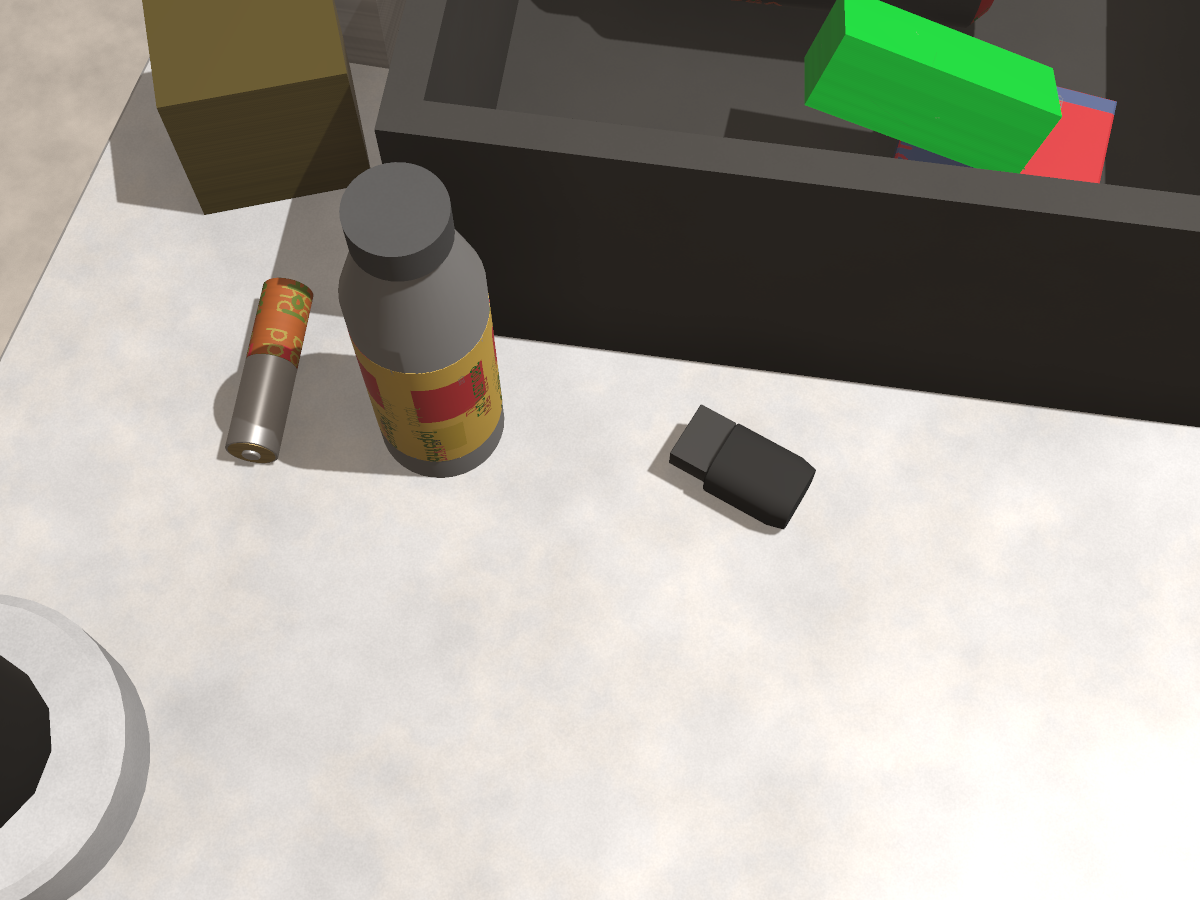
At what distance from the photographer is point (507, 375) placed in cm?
52.7

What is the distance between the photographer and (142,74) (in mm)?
579

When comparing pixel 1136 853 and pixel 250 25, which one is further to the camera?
pixel 250 25

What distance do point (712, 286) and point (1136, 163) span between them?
196 mm

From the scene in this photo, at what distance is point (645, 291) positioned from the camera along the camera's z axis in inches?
19.24

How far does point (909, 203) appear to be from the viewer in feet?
1.379

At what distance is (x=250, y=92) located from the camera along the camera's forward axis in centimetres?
49.6

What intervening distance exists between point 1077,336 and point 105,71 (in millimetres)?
1399

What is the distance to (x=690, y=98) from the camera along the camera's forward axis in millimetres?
572

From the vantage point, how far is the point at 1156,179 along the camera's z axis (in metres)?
0.559

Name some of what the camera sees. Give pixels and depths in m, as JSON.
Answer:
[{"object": "battery", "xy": [269, 371], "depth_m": 0.507}]

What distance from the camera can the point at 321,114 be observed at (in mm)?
515

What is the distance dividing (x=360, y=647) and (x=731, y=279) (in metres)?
0.173

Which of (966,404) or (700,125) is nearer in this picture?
(966,404)

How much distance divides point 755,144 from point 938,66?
9.9 centimetres

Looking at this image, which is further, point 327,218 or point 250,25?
point 327,218

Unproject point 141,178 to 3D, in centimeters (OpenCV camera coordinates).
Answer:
(-17.6, -10.4, 56.0)

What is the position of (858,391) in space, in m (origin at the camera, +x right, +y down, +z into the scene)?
(0.093, -0.021, 0.526)
